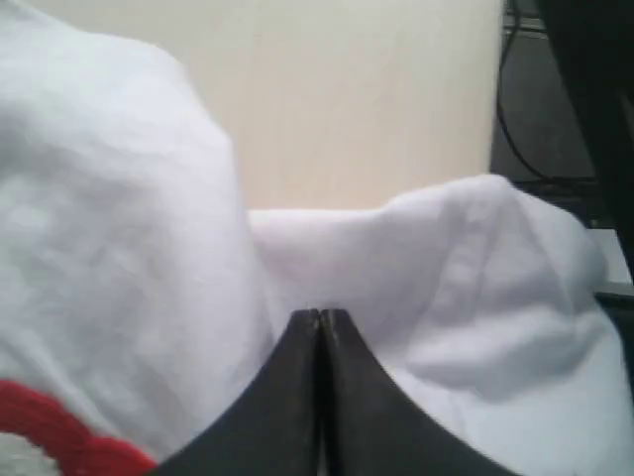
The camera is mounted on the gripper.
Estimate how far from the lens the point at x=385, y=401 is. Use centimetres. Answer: 7.7 cm
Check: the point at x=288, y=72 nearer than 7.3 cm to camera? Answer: nope
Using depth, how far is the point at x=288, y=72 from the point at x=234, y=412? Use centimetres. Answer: 11.6 cm
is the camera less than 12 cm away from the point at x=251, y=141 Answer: nope
